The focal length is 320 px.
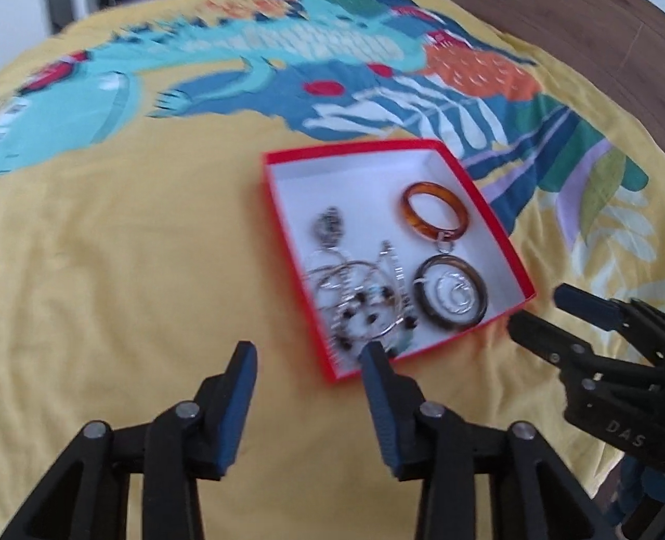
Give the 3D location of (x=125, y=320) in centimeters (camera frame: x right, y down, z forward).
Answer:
(-16.1, 4.0, 21.0)

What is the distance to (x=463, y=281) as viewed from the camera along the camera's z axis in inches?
11.32

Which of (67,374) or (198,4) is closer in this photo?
(67,374)

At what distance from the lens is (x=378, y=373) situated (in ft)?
0.32

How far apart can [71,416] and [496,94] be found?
716mm

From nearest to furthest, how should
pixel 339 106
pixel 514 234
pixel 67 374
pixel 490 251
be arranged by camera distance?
pixel 67 374 → pixel 490 251 → pixel 514 234 → pixel 339 106

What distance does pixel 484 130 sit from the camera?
0.43 meters

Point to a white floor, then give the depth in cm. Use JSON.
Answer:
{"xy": [349, 193], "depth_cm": 31.2}

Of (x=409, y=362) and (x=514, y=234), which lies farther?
(x=514, y=234)

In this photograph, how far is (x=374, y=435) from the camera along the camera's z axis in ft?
0.67

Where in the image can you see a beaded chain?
[361, 301]

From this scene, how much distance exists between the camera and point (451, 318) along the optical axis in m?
0.27

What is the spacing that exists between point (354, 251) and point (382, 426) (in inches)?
8.11

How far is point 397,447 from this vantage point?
0.07 meters

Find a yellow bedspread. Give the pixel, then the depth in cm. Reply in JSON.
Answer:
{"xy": [106, 254], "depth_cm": 23.3}

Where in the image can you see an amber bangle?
[437,211]

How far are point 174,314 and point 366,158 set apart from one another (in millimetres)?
241

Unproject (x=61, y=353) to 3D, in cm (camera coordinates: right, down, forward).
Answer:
(-21.5, 6.9, 18.1)

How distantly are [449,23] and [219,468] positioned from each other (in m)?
0.92

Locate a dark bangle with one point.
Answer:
(453,293)

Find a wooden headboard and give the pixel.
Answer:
[600, 21]

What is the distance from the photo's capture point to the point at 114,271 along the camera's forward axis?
227 millimetres

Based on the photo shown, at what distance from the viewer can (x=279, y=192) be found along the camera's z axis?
0.30 m
